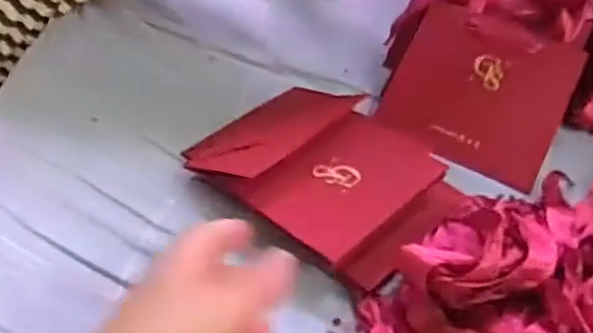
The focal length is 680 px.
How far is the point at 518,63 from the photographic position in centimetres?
59.3

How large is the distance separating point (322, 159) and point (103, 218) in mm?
161

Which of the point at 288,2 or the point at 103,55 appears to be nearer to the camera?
the point at 103,55

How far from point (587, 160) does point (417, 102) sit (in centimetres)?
15.8

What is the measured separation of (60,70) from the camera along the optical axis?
0.551 m

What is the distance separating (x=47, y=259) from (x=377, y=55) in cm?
36.6

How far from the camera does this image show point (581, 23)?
60.7cm

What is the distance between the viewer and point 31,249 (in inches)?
16.89

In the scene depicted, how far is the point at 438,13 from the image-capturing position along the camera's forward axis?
0.614 meters

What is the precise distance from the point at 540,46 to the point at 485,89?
0.197 ft

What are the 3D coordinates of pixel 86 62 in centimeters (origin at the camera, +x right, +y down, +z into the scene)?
(-17.8, -8.8, 56.7)

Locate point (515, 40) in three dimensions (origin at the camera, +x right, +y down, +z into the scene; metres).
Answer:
(0.189, -0.109, 0.603)

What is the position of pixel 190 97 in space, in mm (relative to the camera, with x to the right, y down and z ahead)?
(-89, -58, 567)

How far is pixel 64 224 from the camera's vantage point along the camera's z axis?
449 millimetres

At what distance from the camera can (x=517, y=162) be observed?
56.9cm

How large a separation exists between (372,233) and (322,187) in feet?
0.168

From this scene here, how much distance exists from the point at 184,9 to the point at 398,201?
32.0cm

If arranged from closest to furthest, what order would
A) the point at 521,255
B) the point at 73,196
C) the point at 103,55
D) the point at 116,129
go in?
the point at 521,255, the point at 73,196, the point at 116,129, the point at 103,55

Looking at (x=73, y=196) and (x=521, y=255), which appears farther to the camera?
(x=73, y=196)

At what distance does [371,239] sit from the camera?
0.452 meters

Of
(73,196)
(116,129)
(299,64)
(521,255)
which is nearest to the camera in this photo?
(521,255)

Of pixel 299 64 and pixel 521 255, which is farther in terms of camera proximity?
pixel 299 64

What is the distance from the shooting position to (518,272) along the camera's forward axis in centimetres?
40.9
